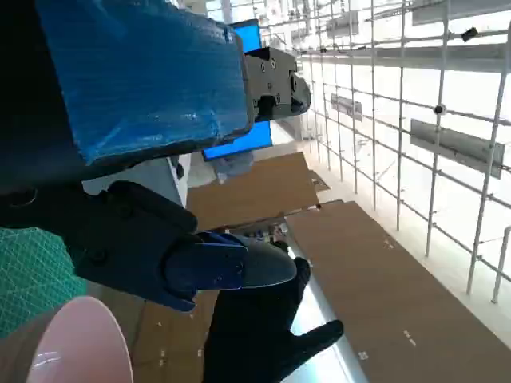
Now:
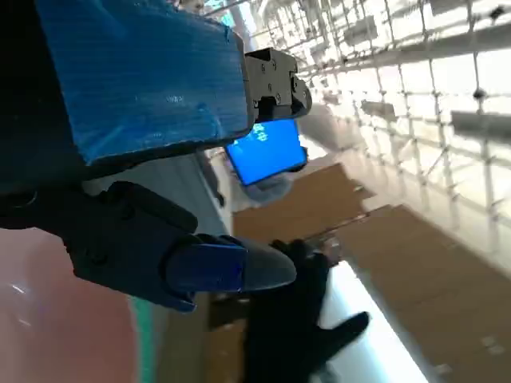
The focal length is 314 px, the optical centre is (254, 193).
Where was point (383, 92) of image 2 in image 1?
[354, 90]
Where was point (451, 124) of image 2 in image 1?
[410, 132]
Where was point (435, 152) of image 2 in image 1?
[391, 156]
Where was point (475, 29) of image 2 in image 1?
[448, 45]
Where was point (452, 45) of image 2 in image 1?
[424, 57]
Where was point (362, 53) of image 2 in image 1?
[341, 47]
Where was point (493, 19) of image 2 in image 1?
[465, 40]
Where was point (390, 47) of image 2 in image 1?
[368, 46]
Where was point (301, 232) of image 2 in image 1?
[255, 214]
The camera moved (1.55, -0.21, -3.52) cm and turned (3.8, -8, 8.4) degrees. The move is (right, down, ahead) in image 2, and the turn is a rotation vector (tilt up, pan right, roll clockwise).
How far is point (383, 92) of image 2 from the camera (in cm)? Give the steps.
In image 1: (354, 90)
Lens distortion: small
Without the rotation = (354, 90) rotated by (-3.8, 8, -8.4) degrees = (386, 91)
Parallax in x = 386 − 383 = 3 px, too small to triangulate
Estimated depth ≈ 409.6 cm
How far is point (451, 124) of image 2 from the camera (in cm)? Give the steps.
In image 1: (410, 132)
Lens distortion: small
Without the rotation = (410, 132) rotated by (-3.8, 8, -8.4) degrees = (456, 122)
Parallax in x = 456 − 451 = 5 px, too small to triangulate
Estimated depth ≈ 318.2 cm
